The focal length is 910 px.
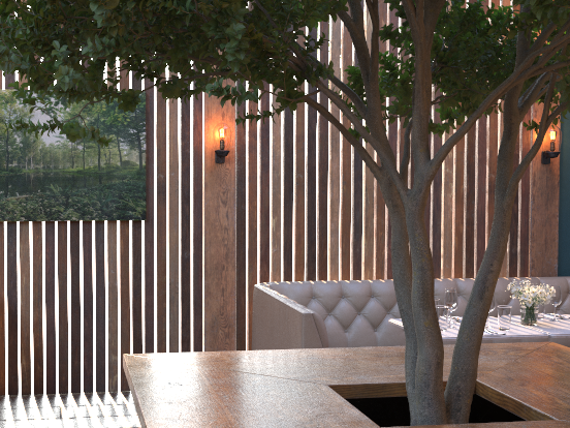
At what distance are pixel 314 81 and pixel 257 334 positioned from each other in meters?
4.41

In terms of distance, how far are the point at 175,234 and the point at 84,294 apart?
0.85 meters

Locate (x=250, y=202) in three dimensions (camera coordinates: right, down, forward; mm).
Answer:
(-277, -94, 7260)

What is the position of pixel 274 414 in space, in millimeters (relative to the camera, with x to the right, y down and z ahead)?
(-32, 573, 2624)

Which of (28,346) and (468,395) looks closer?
(468,395)

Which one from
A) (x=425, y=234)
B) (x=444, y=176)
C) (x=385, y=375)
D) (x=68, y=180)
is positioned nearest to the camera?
(x=425, y=234)

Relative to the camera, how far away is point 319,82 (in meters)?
2.63

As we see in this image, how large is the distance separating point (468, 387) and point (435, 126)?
992 millimetres

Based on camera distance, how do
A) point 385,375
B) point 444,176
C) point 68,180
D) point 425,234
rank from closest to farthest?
point 425,234 < point 385,375 < point 68,180 < point 444,176

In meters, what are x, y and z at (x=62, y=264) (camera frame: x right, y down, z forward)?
(-1.72, 0.39, 6.93)

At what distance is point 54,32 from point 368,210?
5.13 meters

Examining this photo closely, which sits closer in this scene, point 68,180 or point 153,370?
point 153,370

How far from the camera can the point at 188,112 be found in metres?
7.12

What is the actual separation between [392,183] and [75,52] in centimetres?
106

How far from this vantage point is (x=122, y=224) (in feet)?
23.1

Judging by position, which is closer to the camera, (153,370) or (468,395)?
(468,395)

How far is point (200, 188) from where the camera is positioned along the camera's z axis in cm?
716

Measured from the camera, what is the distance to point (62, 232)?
6.92 m

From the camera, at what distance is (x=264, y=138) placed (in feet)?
23.9

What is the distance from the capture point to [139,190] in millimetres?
6983

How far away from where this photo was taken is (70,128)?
125 inches

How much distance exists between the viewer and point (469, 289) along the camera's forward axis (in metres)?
7.48

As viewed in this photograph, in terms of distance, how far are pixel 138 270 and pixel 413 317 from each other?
459cm
